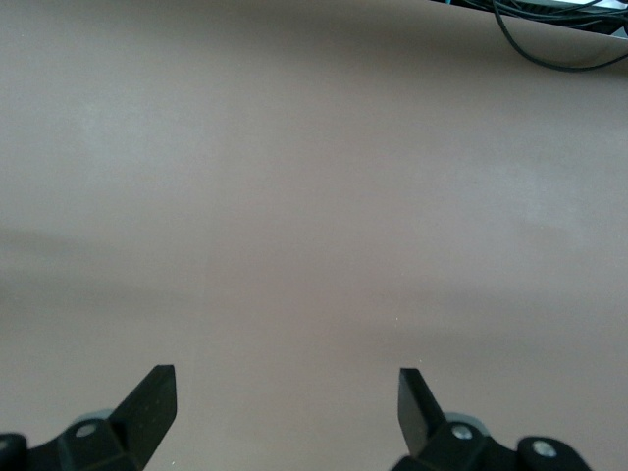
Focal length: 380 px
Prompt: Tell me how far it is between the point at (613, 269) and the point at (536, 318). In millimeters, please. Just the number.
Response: 143

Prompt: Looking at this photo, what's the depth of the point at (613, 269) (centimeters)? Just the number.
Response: 59.1

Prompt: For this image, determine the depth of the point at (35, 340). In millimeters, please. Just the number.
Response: 574

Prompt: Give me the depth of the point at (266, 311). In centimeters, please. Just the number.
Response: 58.1

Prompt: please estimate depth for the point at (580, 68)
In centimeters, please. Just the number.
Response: 55.7

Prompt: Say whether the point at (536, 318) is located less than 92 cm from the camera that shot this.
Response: Yep

